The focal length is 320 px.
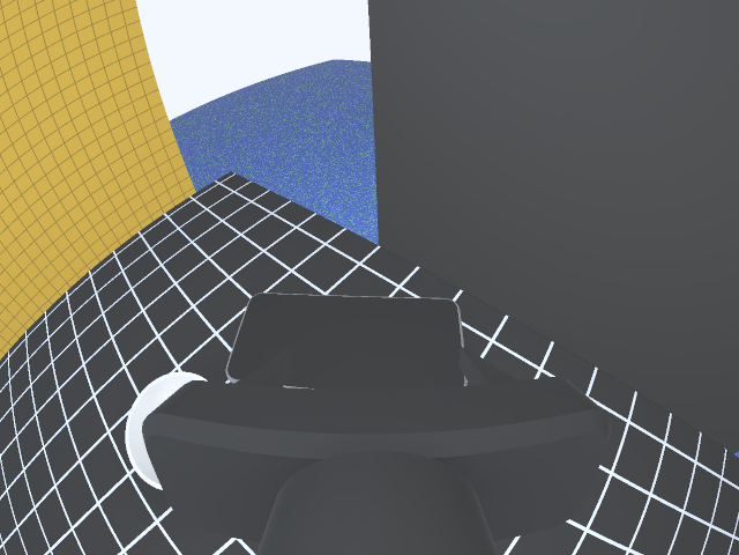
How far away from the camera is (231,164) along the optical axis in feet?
7.22

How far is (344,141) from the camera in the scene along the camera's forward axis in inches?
90.74

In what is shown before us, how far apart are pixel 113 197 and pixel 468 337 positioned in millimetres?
614

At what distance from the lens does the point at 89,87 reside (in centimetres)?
31.1

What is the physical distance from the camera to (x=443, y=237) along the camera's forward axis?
0.64 m

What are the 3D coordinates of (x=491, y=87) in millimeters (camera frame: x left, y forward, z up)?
(-173, 379, 270)

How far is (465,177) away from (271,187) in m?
1.65

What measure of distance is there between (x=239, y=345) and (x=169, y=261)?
141 mm

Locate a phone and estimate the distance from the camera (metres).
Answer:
(352, 341), 0.197 metres

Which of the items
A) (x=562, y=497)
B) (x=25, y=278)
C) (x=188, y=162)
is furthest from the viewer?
(x=188, y=162)

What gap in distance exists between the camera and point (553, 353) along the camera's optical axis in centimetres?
19.0

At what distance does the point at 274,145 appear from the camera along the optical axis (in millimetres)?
2365

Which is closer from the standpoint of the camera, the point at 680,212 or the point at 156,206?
the point at 680,212

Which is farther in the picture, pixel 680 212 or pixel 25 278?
pixel 25 278

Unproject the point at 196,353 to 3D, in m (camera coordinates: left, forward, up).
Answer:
(0.123, 0.202, -0.054)

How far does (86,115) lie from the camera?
0.33m

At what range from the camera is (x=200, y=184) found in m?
2.05

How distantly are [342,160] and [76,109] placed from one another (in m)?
1.88
